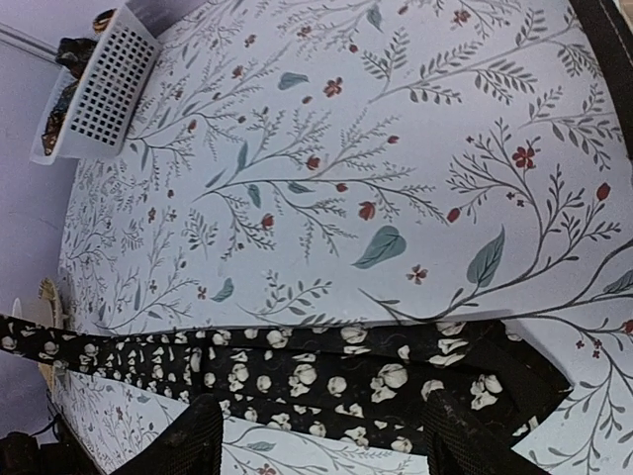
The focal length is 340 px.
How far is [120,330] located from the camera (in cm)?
34.4

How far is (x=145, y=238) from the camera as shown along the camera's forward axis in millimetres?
337

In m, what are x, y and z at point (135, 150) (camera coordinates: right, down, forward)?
(-0.244, -0.113, 0.397)

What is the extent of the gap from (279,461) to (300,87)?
0.280m

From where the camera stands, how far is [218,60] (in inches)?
12.92

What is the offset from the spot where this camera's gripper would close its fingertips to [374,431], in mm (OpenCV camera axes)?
(30, 56, 70)

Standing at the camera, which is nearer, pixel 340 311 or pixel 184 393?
pixel 340 311

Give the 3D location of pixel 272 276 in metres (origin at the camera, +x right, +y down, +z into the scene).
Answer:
(-0.031, 0.028, 0.230)

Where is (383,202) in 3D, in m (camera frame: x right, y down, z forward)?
(0.038, -0.019, 0.196)

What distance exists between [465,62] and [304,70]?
0.423 ft

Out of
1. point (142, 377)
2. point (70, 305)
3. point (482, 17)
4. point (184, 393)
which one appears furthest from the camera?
point (70, 305)

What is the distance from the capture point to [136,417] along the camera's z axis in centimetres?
30.3

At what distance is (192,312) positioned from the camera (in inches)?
10.68

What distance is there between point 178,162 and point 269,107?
0.125 metres

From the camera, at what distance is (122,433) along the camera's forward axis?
319mm

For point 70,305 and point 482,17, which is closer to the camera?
point 482,17

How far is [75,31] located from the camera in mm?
461

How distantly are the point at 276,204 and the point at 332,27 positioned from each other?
0.515 ft

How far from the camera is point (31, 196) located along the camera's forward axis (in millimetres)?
529

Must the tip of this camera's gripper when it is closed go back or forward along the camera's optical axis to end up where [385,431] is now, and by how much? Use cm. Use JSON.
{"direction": "forward", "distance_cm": 6.6}

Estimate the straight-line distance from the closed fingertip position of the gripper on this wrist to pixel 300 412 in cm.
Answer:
11.2

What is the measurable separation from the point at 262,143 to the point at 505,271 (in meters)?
0.198

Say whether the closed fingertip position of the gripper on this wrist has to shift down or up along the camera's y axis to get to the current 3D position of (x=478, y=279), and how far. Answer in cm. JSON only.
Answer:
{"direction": "up", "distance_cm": 3.0}

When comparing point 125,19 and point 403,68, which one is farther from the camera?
point 125,19

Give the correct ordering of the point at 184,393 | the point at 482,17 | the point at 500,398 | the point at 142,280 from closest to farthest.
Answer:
the point at 500,398, the point at 482,17, the point at 184,393, the point at 142,280

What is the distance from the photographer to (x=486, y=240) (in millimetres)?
159
